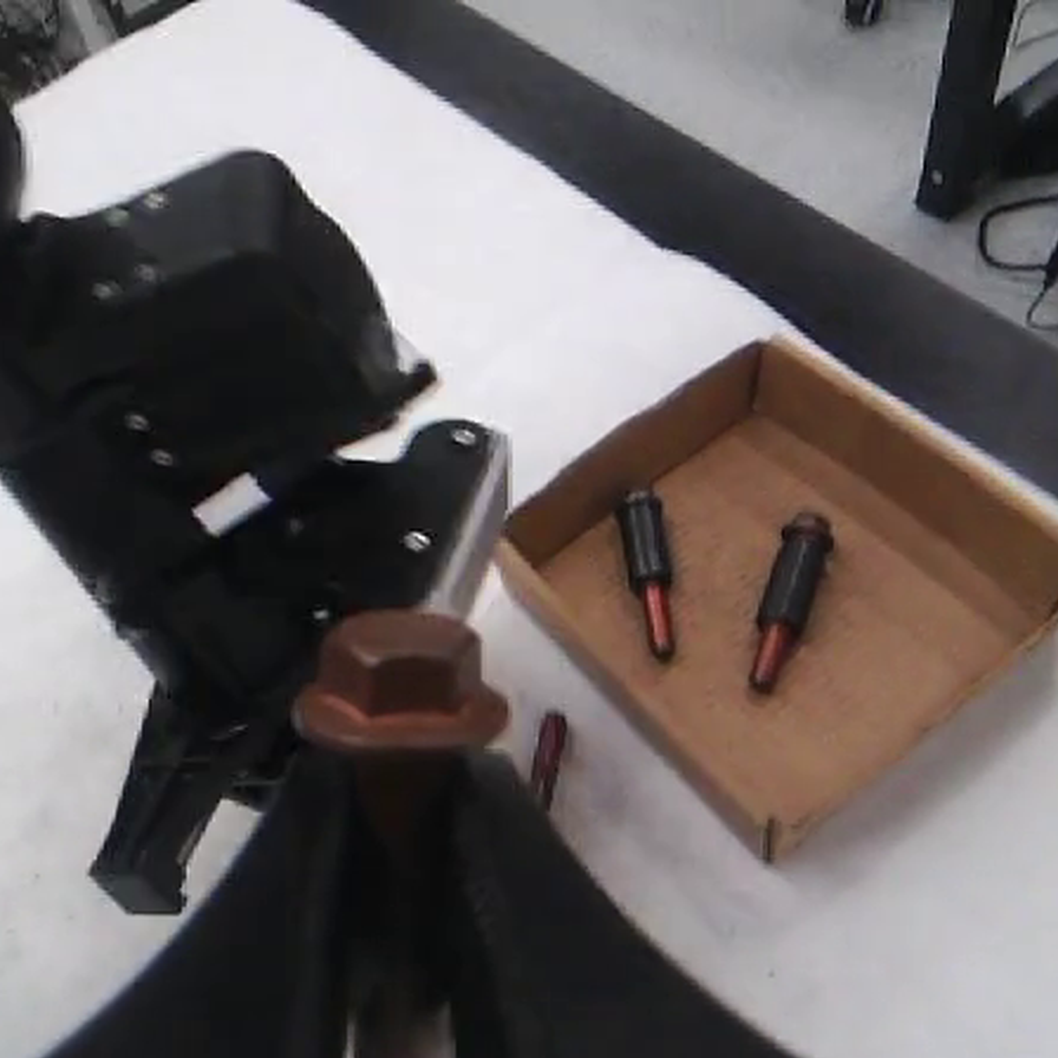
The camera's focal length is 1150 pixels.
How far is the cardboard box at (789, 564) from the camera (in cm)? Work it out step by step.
Physical size ~ 16.3 cm
Edge pixels: (628, 719), (930, 430)
Size in pixels = sqrt((930 - 628)**2 + (719 - 430)**2) = 418 px
Distance from the camera = focal length * physical size / size in pixels = 1150 * 16.3 / 418 = 44.8 cm
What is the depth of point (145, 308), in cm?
25.4
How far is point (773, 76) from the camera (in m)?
1.810
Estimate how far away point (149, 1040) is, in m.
0.068
